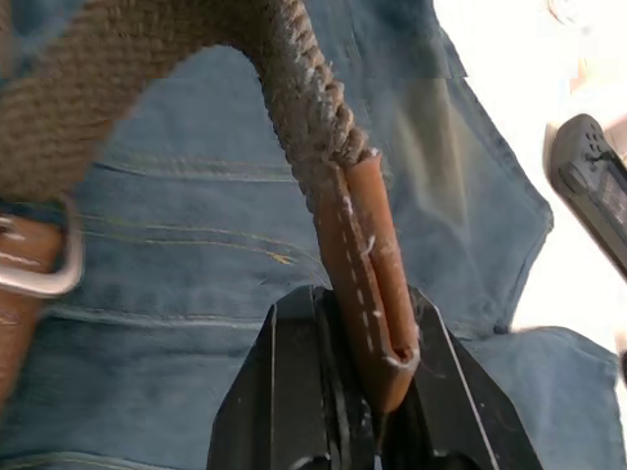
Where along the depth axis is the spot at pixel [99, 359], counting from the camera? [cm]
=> The depth is 16.5 centimetres.
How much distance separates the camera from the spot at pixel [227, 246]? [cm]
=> Somewhere near 21.5 centimetres.
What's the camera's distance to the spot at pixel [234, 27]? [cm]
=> I'd estimate 9.2 centimetres.
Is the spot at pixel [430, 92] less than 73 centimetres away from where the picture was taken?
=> yep
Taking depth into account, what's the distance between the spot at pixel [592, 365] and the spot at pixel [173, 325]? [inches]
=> 13.0 inches
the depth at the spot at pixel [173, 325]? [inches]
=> Depth: 7.3 inches.
